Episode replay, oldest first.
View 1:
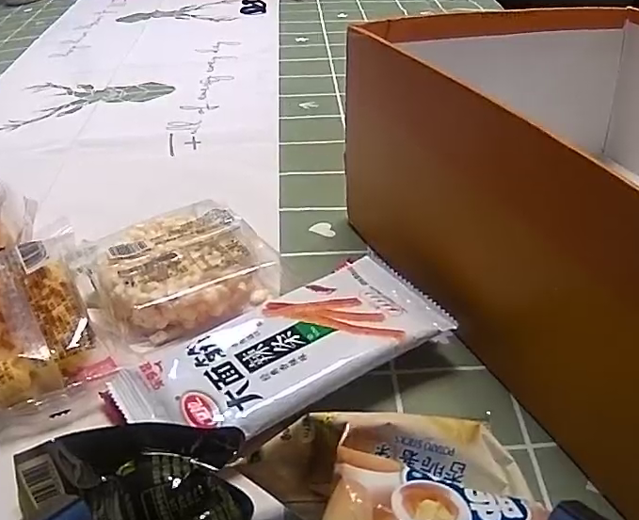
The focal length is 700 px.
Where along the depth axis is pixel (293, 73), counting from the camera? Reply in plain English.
The distance between the lens and pixel (293, 73) is 0.625 metres.
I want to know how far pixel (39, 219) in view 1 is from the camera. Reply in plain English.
Pixel (39, 219) in view 1 has a depth from the camera of 0.425 metres.
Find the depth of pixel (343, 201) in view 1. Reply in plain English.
Relative to the camera, pixel (343, 201) in view 1 sits at a depth of 0.431 metres.
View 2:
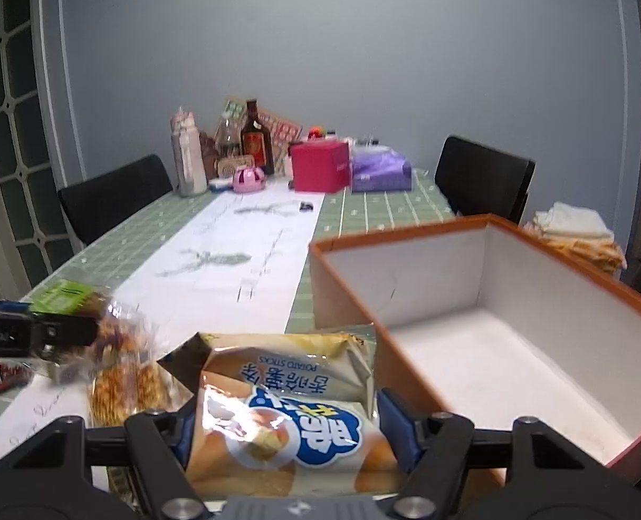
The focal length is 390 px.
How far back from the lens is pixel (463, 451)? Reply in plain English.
The depth at pixel (463, 451) is 0.076 metres.
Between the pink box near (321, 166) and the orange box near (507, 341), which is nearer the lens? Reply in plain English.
Comparing how far the orange box near (507, 341) and the pink box near (321, 166) are from the camera, the nearer is the orange box.
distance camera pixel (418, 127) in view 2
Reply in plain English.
The distance between the camera and pixel (418, 127) in view 2 comes out to 1.195 metres.
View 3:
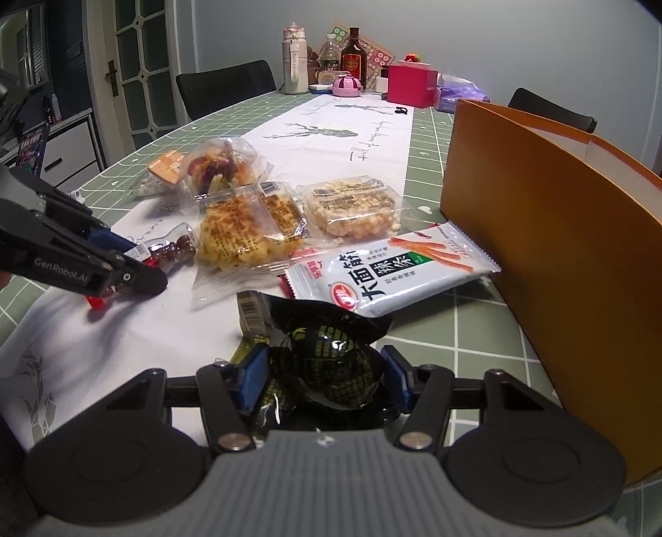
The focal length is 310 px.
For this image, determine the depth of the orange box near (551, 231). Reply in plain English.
The camera sees the orange box near (551, 231) at a depth of 0.147 metres.
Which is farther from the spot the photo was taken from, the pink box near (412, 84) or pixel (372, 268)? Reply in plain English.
Comparing how far the pink box near (412, 84) and pixel (372, 268) are from the camera, the farther is the pink box near (412, 84).
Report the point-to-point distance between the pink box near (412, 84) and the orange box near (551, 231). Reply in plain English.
A string stretched from the pink box near (412, 84) to the orange box near (551, 231) would measure 0.779 metres.
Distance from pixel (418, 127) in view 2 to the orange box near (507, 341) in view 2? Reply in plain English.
As the crow flies, the orange box near (507, 341) in view 2 to pixel (418, 127) in view 2 is 0.961 metres.
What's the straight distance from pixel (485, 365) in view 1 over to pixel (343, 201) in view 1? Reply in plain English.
The direct distance between pixel (485, 365) in view 1 and pixel (343, 201) in view 1 works out to 0.161 metres.
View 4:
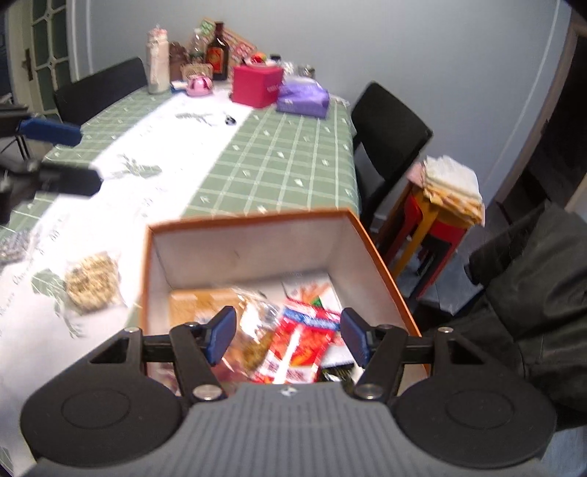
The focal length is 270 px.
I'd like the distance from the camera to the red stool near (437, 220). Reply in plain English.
From the lens, the red stool near (437, 220) is about 0.892 metres away.
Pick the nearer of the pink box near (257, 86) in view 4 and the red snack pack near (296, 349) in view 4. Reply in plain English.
Looking at the pink box near (257, 86) in view 4 and the red snack pack near (296, 349) in view 4, the camera sits closer to the red snack pack.
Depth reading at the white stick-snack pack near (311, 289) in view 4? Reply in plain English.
The white stick-snack pack near (311, 289) in view 4 sits 0.346 metres from the camera.
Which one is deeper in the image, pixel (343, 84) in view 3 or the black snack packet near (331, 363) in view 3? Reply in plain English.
Between the black snack packet near (331, 363) in view 3 and pixel (343, 84) in view 3, the object deeper in the scene is pixel (343, 84) in view 3.
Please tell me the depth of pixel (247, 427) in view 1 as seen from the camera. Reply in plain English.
Measured from the camera, pixel (247, 427) in view 1 is 0.257 metres away.
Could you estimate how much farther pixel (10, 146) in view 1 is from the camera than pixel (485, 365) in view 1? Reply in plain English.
The camera's distance to pixel (10, 146) in view 1 is greater than its distance to pixel (485, 365) in view 1 by 0.218 metres.
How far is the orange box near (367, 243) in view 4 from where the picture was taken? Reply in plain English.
Measured from the camera, the orange box near (367, 243) in view 4 is 0.267 metres away.
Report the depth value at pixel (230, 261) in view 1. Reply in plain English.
The distance between the lens and pixel (230, 261) in view 1 is 0.340 metres.
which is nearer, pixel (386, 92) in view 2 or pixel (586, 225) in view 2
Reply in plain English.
Comparing how far pixel (386, 92) in view 2 and pixel (586, 225) in view 2 are from the camera, the nearer is pixel (586, 225) in view 2.
